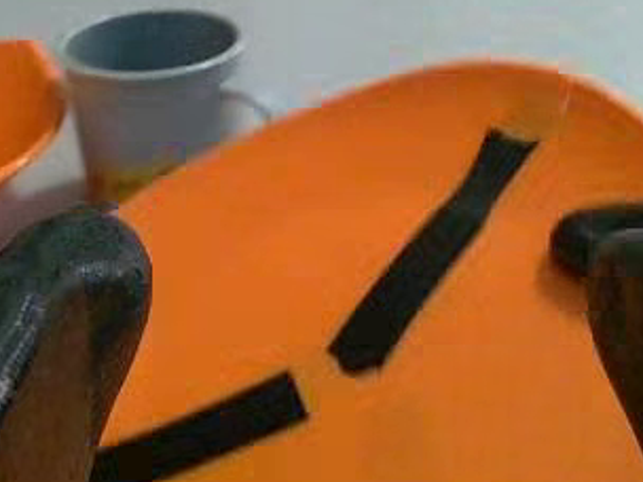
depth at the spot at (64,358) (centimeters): 8
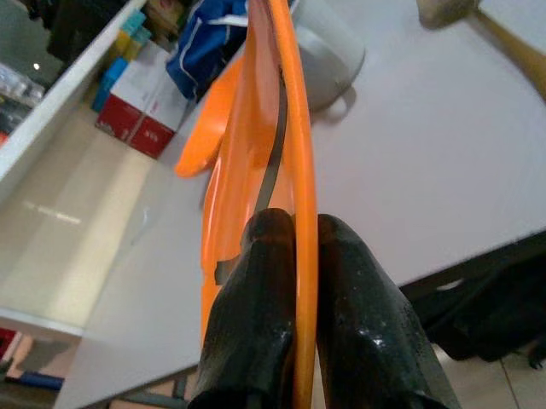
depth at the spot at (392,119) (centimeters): 23
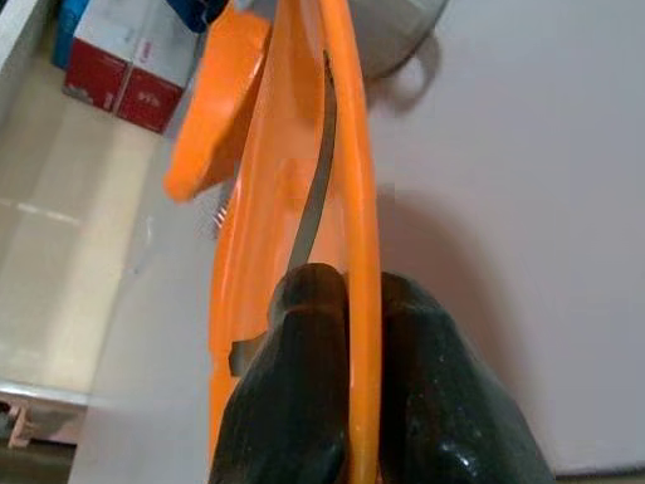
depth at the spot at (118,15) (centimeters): 86
